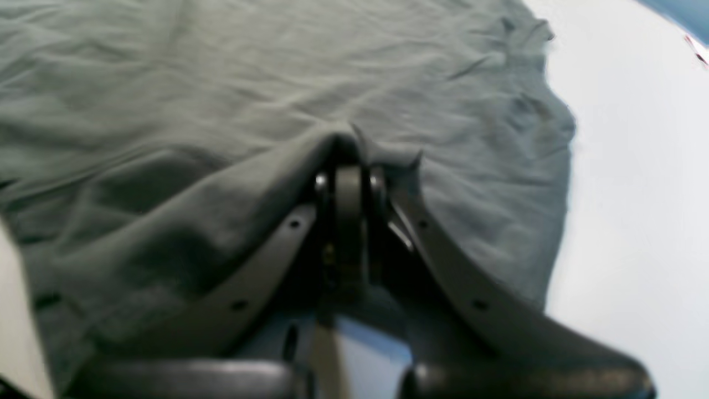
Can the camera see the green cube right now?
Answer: no
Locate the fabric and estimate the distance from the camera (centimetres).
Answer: (167, 82), 16.2 cm
